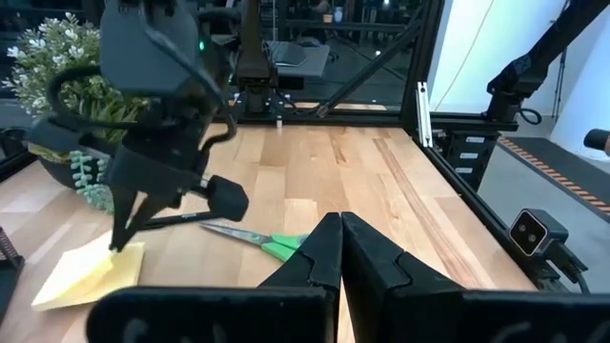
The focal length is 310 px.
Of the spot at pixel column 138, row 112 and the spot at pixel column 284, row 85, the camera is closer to the spot at pixel column 138, row 112.
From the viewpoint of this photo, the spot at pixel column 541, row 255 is 0.350 meters away.
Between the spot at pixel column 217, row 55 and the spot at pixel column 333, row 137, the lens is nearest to the spot at pixel column 217, row 55.
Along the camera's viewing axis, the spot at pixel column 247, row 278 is 0.329 meters out.
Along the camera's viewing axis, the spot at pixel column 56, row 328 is 0.271 meters out.
